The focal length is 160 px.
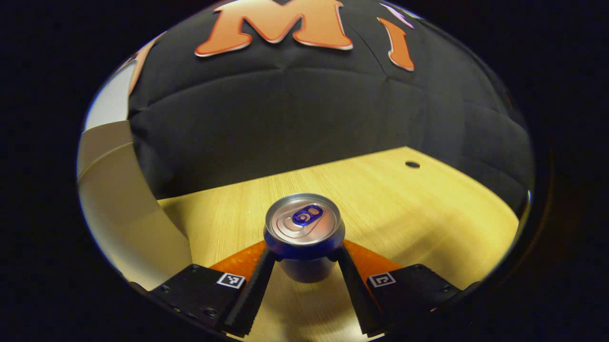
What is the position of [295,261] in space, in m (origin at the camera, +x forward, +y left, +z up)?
(0.094, 0.006, -0.073)

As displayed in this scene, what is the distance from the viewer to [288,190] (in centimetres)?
36.3

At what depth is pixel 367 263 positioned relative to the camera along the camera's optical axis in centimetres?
8.3

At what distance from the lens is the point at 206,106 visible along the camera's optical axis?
0.807 feet

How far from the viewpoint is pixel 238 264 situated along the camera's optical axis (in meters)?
0.081

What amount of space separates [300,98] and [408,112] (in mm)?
424

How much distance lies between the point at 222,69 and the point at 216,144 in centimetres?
20.0

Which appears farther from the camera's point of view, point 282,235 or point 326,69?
point 326,69

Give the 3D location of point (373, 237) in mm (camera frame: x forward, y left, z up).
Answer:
(216, -117, -122)

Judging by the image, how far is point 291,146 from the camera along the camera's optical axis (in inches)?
15.30

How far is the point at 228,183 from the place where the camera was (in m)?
0.382

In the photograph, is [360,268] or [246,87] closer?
[360,268]

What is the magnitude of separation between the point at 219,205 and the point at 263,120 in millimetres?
255

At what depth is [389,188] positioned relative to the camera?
1.071ft

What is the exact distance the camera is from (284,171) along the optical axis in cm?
42.6

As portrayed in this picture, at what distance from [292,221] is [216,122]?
306 mm

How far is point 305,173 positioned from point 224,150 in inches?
8.83

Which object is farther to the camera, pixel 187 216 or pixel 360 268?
pixel 187 216

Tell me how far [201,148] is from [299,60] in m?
0.327

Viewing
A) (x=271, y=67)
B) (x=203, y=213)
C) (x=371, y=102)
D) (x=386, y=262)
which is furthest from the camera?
(x=371, y=102)

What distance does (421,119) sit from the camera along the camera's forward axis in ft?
1.541

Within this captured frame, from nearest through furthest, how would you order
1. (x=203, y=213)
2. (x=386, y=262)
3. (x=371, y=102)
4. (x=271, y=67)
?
(x=386, y=262), (x=271, y=67), (x=203, y=213), (x=371, y=102)

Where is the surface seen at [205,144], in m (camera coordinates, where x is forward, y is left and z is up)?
(0.296, 0.230, 0.078)
